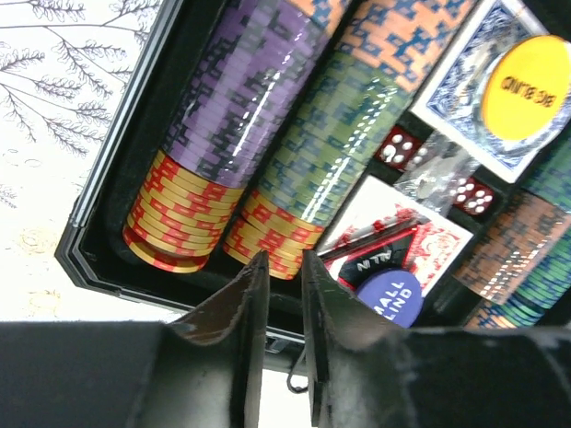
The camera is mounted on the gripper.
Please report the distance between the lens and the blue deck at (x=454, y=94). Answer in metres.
0.174 meters

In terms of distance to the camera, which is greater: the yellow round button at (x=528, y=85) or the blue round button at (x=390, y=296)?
The blue round button

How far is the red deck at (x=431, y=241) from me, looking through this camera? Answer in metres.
0.214 meters

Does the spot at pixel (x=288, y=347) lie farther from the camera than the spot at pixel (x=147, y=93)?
Yes

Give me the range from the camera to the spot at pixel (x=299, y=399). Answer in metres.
0.291 meters

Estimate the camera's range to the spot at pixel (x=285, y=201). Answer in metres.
0.155 meters

